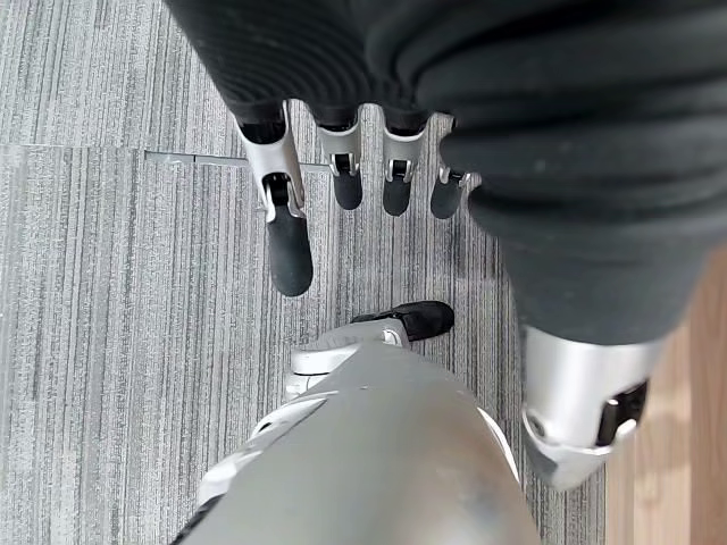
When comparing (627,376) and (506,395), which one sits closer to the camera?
(627,376)

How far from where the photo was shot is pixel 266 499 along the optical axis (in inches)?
3.07

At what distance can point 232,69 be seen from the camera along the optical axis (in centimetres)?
7.2

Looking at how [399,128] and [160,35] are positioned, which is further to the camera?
[160,35]

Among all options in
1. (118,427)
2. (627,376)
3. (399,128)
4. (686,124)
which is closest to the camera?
(686,124)

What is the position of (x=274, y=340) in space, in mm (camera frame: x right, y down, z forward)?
(-164, 84, 608)

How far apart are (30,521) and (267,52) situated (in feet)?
2.684

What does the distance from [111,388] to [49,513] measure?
21.3cm

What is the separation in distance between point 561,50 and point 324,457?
3.66 inches

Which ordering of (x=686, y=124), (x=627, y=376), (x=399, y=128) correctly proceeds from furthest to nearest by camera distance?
1. (x=399, y=128)
2. (x=627, y=376)
3. (x=686, y=124)

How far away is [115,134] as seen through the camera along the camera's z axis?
0.603m

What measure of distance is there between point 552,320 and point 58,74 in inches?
33.71

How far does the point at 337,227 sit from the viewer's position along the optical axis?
24.68 inches

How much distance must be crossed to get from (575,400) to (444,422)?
49 millimetres

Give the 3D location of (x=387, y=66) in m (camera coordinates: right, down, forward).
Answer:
(0.003, -0.039, 0.063)

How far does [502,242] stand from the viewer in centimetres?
6.6

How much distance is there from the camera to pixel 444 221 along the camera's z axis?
644 mm

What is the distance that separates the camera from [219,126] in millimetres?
618

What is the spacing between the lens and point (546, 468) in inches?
3.47

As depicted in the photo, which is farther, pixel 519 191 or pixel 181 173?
pixel 181 173

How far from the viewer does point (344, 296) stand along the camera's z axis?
62.1 cm

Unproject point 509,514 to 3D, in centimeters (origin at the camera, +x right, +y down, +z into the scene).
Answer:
(3.5, 5.7, 9.1)

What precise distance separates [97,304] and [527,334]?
700 mm
